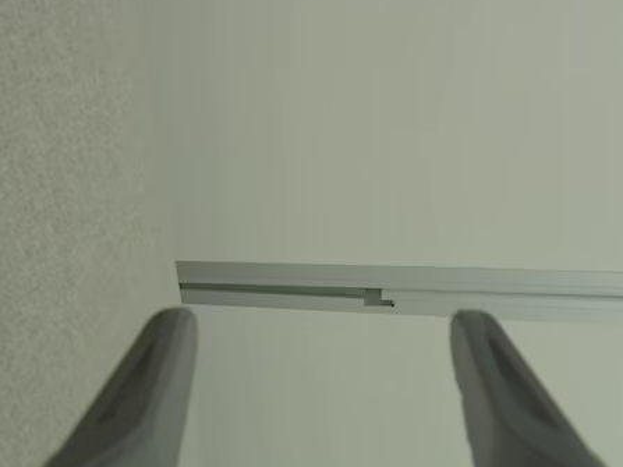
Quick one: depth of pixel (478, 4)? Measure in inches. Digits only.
24.8

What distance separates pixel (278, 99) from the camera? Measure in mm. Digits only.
686

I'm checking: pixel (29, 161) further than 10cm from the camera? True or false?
true

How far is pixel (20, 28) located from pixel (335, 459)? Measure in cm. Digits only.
67.1

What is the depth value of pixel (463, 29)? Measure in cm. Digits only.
63.8

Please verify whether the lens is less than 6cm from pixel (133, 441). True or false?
false

